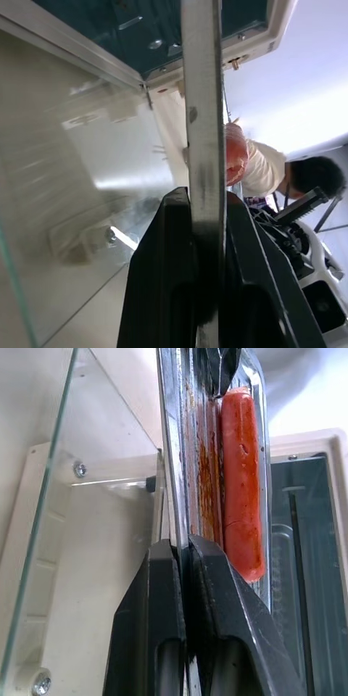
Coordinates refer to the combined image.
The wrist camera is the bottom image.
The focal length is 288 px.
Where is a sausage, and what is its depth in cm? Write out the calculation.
Position in the image: (243, 477)
Edges: (225, 486), (259, 483)
Apparent span = sqrt((259 - 225)^2 + (486 - 483)^2) = 34 px
Physical span: about 1.5 cm
Distance = focal length * physical span / apparent span = 288 * 1.5 / 34 = 12.7 cm
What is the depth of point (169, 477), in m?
0.081
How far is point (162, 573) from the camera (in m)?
0.068
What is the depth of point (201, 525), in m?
0.115
